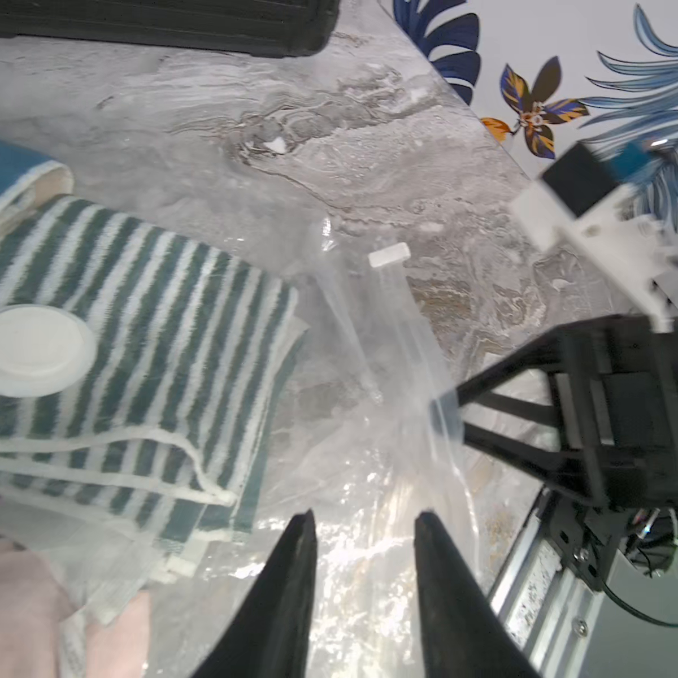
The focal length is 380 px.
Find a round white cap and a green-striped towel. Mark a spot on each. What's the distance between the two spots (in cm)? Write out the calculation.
Round white cap: pixel (25, 350), depth ≈ 19.0 cm
Green-striped towel: pixel (114, 304), depth ≈ 22.8 cm
Difference across the image ≈ 3.1 cm
Depth difference = 22.8 - 19.0 = 3.8 cm
Straight-line distance = √(difference across the image² + depth difference²) = √(3.1² + 3.8²) = 4.9 cm
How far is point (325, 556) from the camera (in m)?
0.262
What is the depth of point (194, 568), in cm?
22.9
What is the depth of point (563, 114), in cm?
51.6
